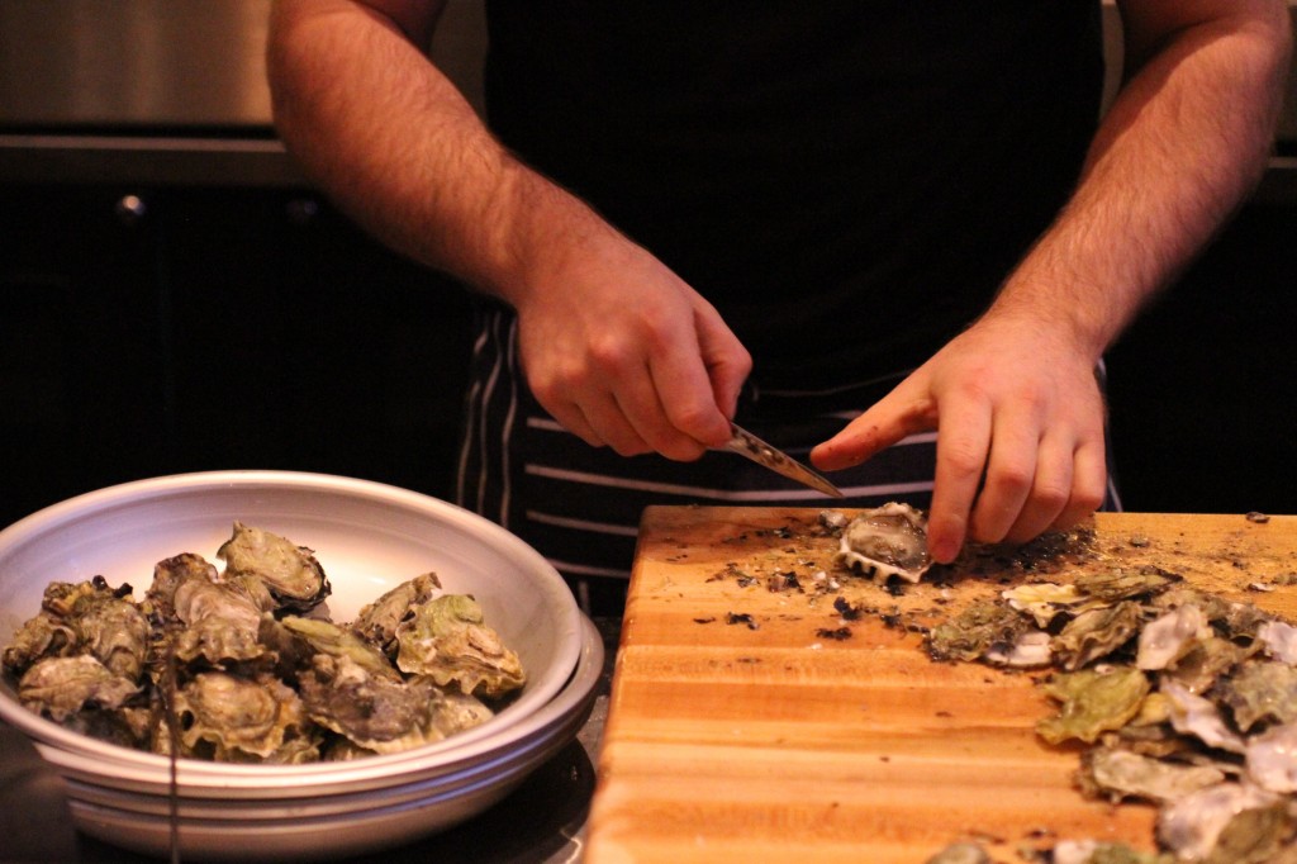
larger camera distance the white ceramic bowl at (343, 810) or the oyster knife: the oyster knife
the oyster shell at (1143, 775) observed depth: 783 mm
